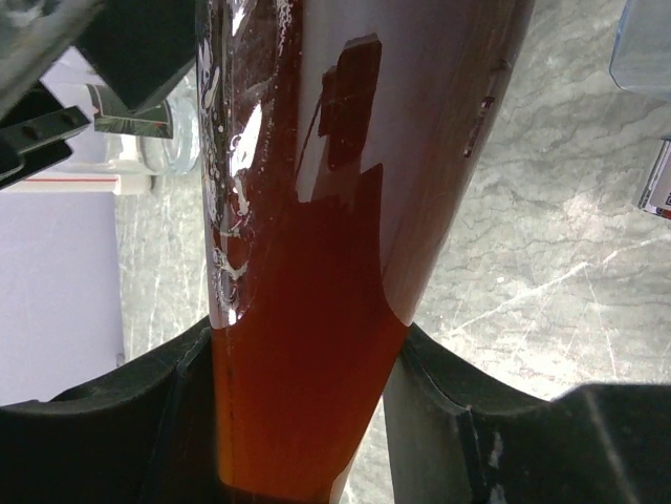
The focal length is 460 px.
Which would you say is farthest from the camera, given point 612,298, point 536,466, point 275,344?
point 612,298

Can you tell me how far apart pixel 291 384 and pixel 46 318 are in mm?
806

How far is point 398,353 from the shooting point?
99 millimetres

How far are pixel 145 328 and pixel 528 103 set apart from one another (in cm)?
66.2

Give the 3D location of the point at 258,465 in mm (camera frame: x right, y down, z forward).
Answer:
(-18, 48, 103)

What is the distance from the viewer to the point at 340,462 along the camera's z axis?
0.11 meters

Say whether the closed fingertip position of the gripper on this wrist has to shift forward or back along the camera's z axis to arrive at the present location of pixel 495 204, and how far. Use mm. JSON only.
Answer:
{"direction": "forward", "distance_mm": 107}

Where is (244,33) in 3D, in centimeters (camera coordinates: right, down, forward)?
(-1.4, -3.4, 7.0)

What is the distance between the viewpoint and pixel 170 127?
1.603 ft

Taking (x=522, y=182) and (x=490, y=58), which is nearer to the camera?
(x=490, y=58)

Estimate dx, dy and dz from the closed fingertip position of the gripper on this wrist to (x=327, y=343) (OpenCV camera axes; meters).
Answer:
(0.006, 0.000, -0.060)

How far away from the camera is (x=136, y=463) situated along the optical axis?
64mm

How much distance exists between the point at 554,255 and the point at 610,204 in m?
0.04

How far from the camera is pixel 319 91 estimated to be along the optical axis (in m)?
0.07

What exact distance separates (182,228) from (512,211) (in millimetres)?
435

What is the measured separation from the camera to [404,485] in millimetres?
92

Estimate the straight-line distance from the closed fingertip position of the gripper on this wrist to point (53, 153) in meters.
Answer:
0.11

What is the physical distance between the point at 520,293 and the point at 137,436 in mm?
227

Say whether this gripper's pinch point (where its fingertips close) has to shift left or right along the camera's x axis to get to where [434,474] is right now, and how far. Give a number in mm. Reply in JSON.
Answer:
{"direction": "right", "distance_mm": 22}

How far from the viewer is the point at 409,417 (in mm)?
85

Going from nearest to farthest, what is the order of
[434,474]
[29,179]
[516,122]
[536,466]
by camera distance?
[536,466] → [434,474] → [516,122] → [29,179]

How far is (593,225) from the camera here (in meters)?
0.22

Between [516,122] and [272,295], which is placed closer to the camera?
[272,295]

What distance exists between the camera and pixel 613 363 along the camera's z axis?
21.8cm

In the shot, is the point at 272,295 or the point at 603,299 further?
the point at 603,299

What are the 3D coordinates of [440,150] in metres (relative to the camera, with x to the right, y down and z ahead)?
(0.018, -0.017, 0.078)

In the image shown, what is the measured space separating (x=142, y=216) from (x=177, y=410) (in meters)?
0.66
